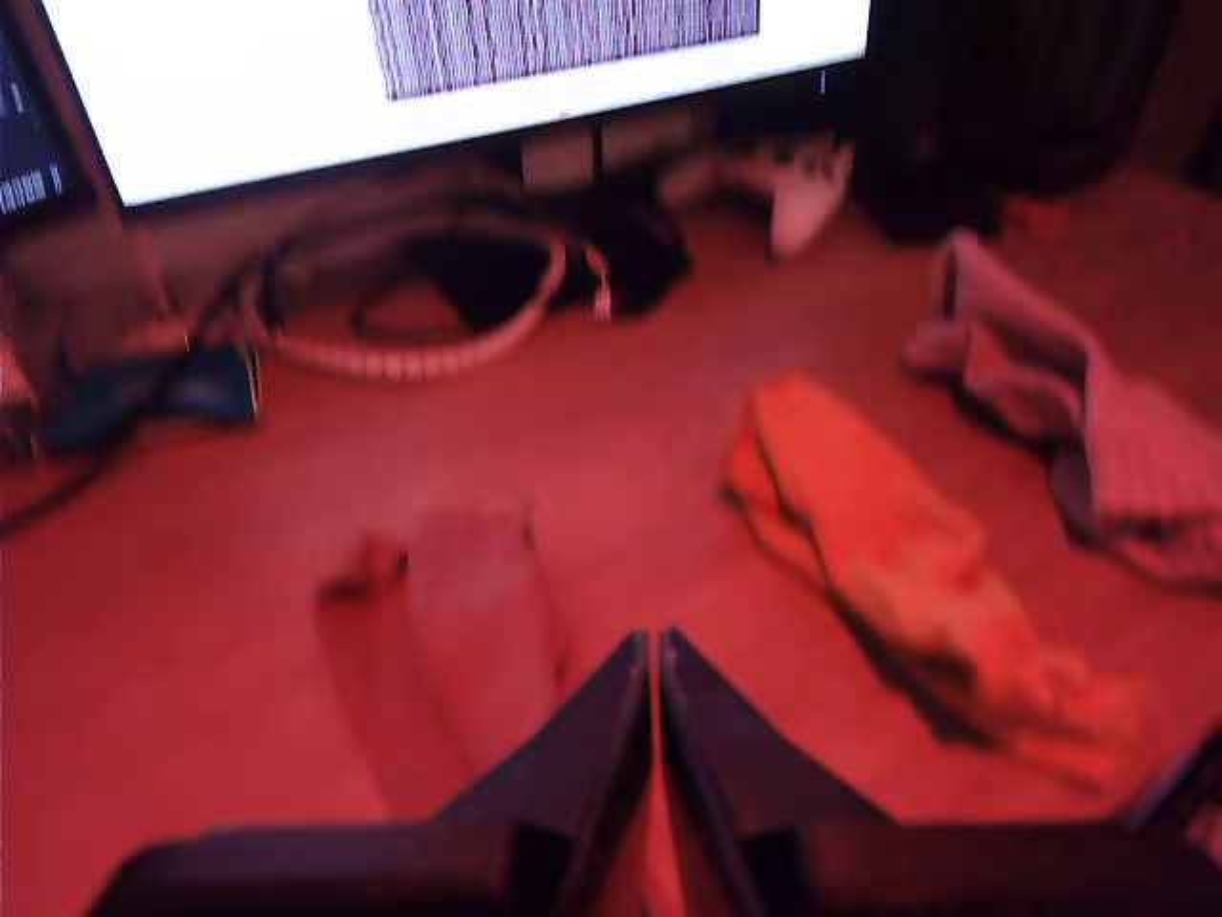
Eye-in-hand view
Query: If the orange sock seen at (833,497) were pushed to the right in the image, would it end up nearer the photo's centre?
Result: no
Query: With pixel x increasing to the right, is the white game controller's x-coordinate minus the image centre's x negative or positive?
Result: positive
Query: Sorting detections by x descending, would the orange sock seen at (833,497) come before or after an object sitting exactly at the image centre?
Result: before
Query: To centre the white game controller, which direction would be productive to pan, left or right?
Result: right
